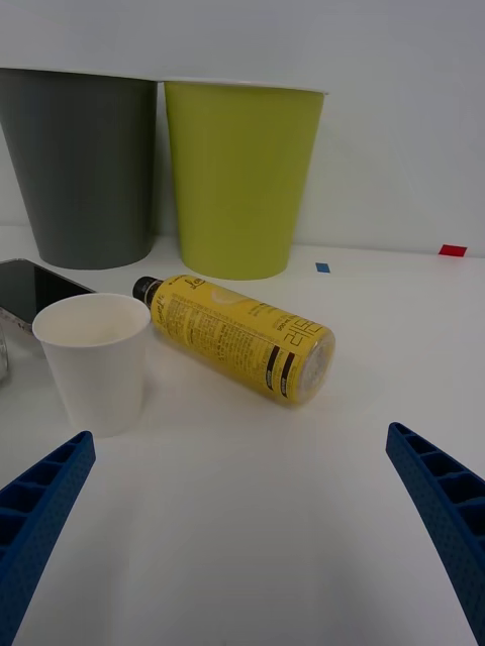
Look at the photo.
The camera sees the point at column 434, row 338 at a depth of 43.4 cm.
A straight line from the point at column 266, row 515 to the point at column 434, row 338 would be 29.7 cm long.
The camera depth at the point at column 266, row 515 is 23.5 cm.
The depth of the point at column 80, row 407 is 25.9 cm.
The distance between the lens and the point at column 384, row 561 is 21.5 cm.
From the camera's viewpoint, the farther of the point at column 195, row 412 and the point at column 43, row 599 is the point at column 195, row 412.
The camera depth at the point at column 112, row 512 is 23.0 cm.
